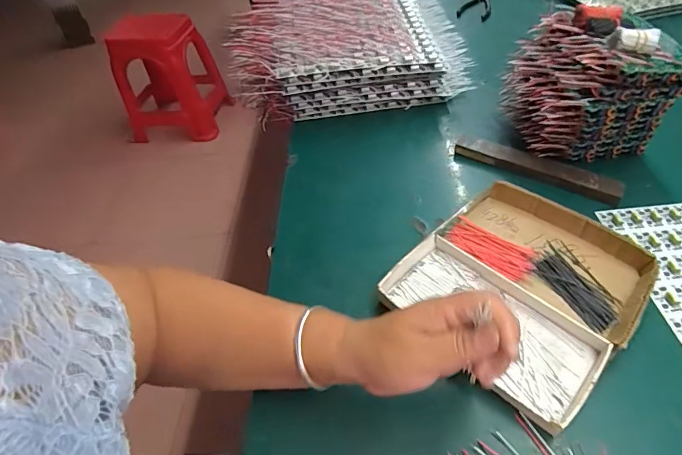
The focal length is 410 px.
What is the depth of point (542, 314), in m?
0.388
